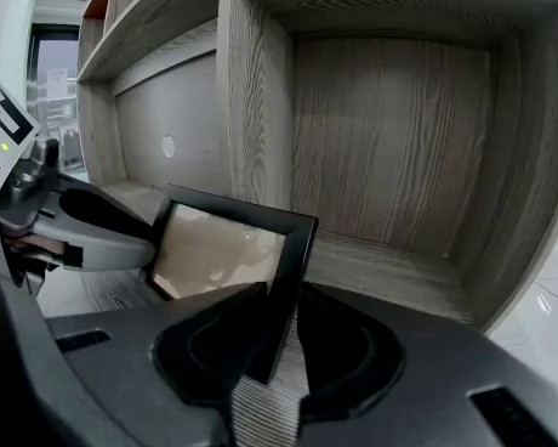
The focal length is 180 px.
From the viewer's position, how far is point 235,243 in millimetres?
130

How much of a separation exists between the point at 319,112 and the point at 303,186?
0.348 ft

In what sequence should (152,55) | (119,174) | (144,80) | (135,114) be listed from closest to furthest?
(152,55), (144,80), (135,114), (119,174)

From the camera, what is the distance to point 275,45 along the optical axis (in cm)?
13.4

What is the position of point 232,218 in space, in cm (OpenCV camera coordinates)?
(-3.4, -0.4, 13.1)

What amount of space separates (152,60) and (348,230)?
520mm

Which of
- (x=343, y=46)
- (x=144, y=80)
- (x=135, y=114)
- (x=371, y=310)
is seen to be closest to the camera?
(x=371, y=310)

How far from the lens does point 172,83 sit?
0.277 m

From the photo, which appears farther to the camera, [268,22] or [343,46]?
[343,46]

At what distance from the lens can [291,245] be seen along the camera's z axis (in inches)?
4.63

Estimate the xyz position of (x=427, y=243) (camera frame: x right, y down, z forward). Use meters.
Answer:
(0.207, 0.035, 0.216)

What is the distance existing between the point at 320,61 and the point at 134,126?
0.526 metres

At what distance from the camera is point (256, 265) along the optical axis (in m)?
0.124

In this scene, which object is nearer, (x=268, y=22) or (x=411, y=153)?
(x=268, y=22)

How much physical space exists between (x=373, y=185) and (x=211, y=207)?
195 millimetres

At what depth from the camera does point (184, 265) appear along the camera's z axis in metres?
0.147

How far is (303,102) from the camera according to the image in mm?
204

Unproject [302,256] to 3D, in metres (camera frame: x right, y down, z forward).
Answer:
(0.015, 0.021, 0.115)

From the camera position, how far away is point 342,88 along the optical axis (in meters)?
0.176

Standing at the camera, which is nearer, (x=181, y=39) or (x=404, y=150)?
(x=404, y=150)

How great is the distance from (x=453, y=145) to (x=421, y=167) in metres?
0.047

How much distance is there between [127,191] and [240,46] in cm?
49.5

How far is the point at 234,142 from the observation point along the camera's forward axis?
0.435 feet
